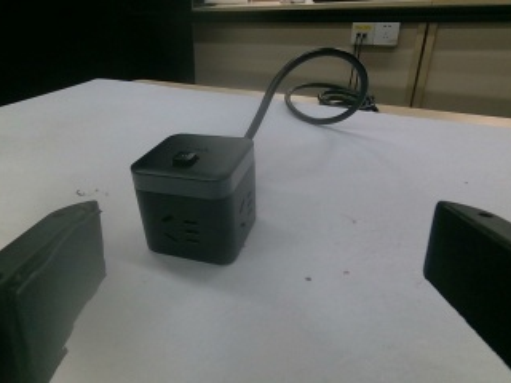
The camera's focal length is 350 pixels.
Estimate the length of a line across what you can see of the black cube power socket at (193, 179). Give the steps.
True span ≈ 7.8 cm
Edges: (193, 134), (193, 259)
Span in pixels = 259 − 134 = 125 px
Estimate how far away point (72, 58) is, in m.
0.92
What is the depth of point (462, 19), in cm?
112.3
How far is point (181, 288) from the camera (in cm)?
19.1
